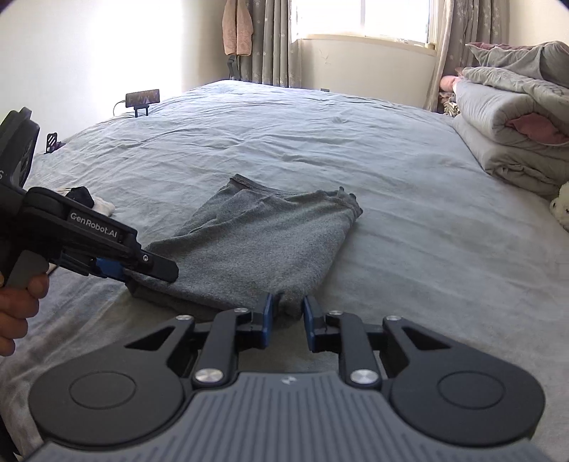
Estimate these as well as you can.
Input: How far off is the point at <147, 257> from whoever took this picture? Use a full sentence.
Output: The camera is separated from the point at <147, 257> by 18.2 centimetres.
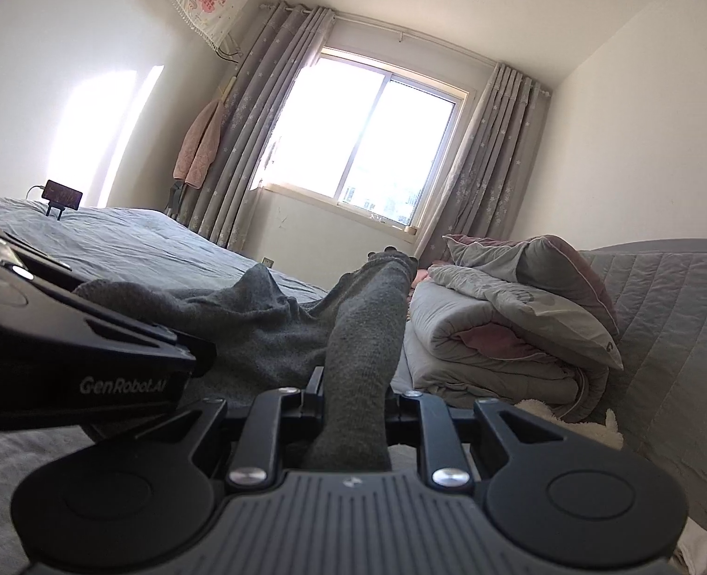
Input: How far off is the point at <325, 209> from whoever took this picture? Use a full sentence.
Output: The camera is separated from the point at <325, 209> by 266.3 centimetres.
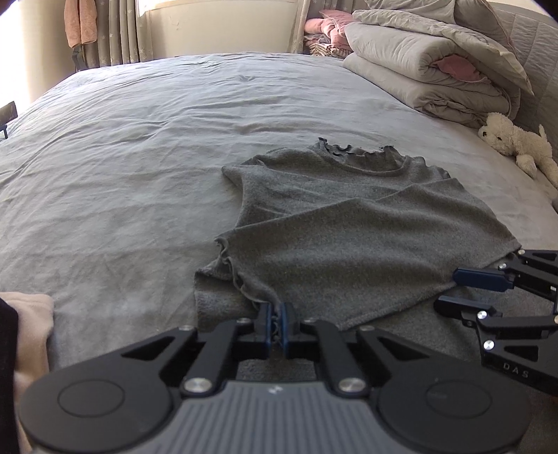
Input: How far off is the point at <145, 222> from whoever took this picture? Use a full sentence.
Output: The camera is separated from the point at <145, 222> by 22.0 centimetres.
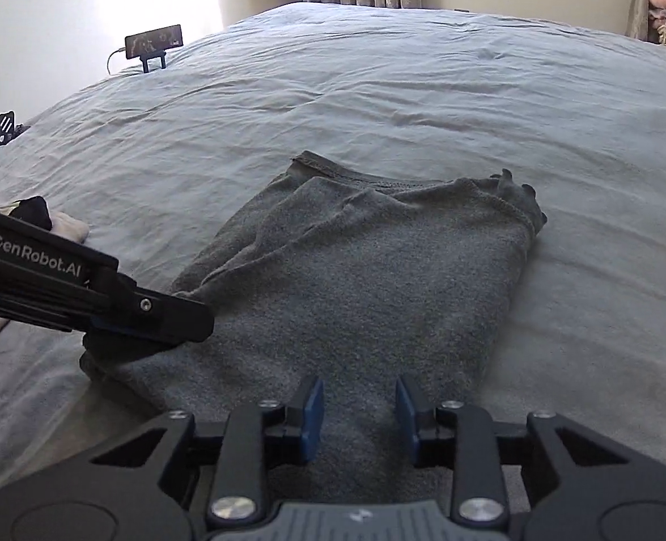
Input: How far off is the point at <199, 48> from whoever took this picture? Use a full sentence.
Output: The camera is separated from the point at <199, 48> by 111.8 centimetres.
